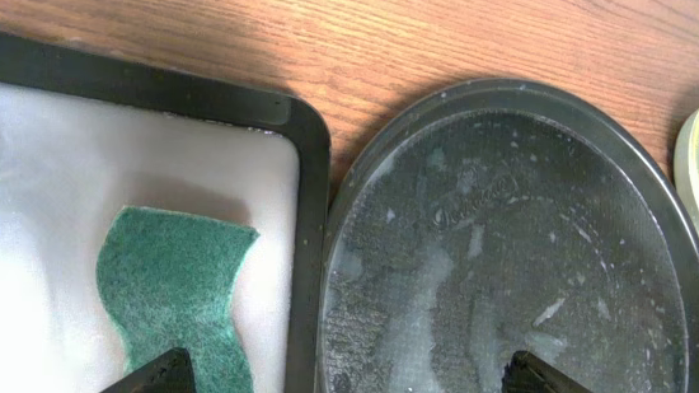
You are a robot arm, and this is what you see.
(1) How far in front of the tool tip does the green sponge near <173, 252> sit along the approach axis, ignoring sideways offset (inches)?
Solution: 3.6 in.
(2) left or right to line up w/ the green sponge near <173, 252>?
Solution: Left.
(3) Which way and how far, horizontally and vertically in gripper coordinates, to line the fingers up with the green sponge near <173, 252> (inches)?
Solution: Left by 3.1 in, down by 0.8 in.
